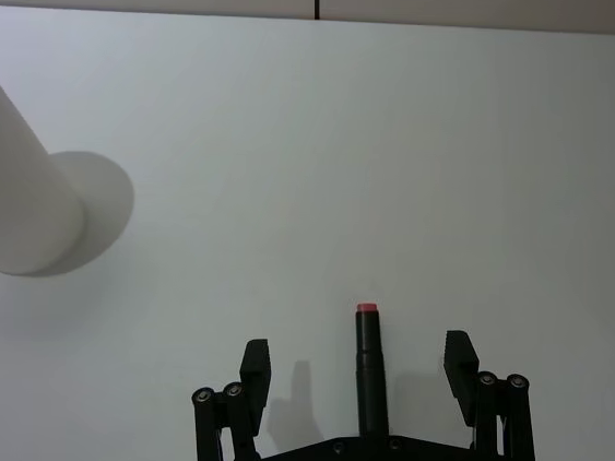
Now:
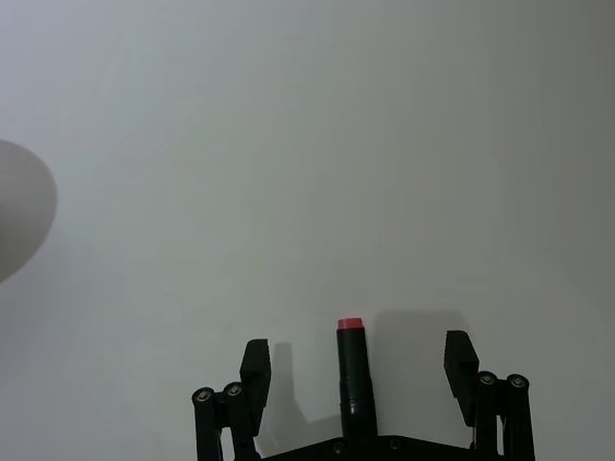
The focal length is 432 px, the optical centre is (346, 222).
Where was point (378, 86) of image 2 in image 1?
[399, 116]
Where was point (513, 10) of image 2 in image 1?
[519, 55]
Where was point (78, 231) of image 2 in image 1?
[146, 222]
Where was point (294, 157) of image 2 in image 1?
[325, 171]
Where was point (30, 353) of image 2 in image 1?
[103, 318]
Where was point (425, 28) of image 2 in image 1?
[441, 69]
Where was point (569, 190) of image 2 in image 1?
[564, 209]
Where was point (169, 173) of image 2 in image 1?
[222, 179]
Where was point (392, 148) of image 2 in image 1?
[409, 167]
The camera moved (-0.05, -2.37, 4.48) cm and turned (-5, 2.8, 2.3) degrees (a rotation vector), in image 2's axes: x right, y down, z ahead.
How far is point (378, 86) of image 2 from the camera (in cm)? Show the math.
Same point in image 1: (399, 116)
Lens distortion: small
With the camera's turn undone = (399, 116) rotated by (5, -2.8, -2.3) degrees = (374, 74)
Disparity in y = 74 − 86 = -12 px
Pixels from centre = 74 − 222 = -148 px
Depth = (focal length × move down − pixels from centre × move ahead) ÷ disparity = (432 × (-2.37) − (-148) × 4.48) ÷ (-12) = (-1023.84 − (-663.04)) ÷ (-12) = -360.8 ÷ (-12) = 30.1 cm
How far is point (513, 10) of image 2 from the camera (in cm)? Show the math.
Same point in image 1: (519, 55)
Lens distortion: small
With the camera's turn undone = (519, 55) rotated by (5, -2.8, -2.3) degrees = (493, 7)
Disparity in x = 493 − 513 = -20 px
Pixels from centre = 493 − 346 = 147 px
Depth = (focal length × move right − pixels from centre × move ahead) ÷ disparity = (432 × (-0.05) − 147 × 4.48) ÷ (-20) = (-21.6 − 658.56) ÷ (-20) = -680.16 ÷ (-20) = 34.0 cm
